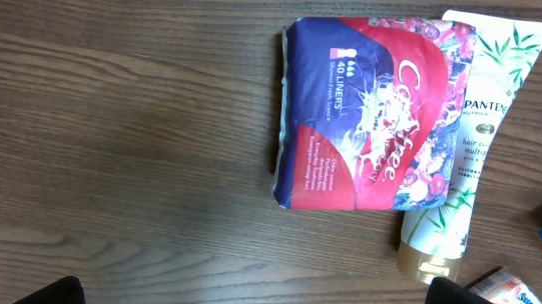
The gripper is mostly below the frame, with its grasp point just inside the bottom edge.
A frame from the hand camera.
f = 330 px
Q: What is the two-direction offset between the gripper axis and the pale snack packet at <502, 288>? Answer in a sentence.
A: The gripper should go 23.8 centimetres to the right and 15.1 centimetres down.
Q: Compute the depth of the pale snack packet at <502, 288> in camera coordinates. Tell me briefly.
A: About 30.1 centimetres from the camera.
